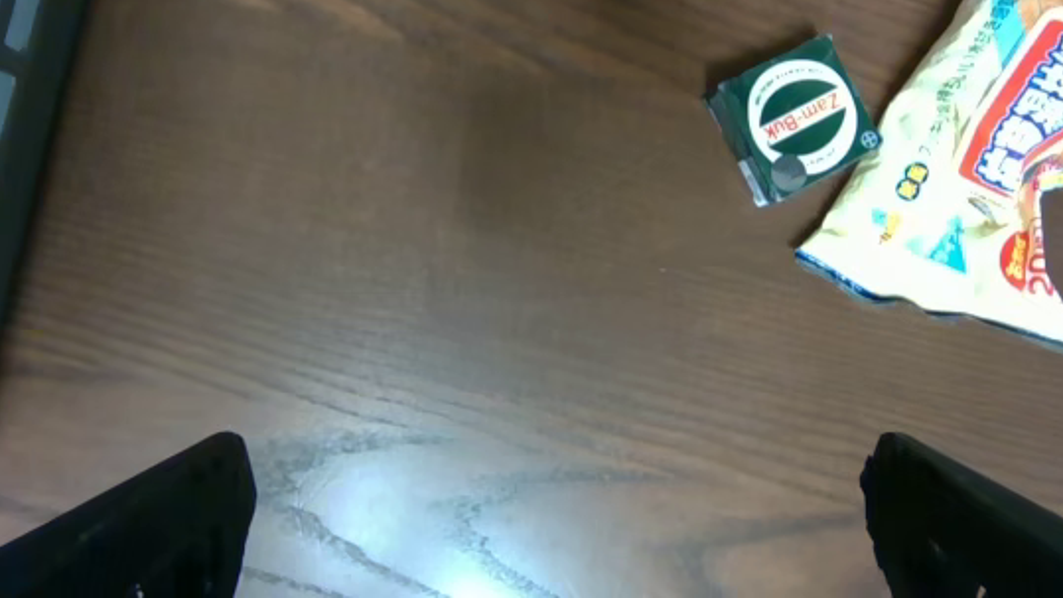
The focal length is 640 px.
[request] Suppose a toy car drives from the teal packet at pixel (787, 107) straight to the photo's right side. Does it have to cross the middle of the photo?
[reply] no
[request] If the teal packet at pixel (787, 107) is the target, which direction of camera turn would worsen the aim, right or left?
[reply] left
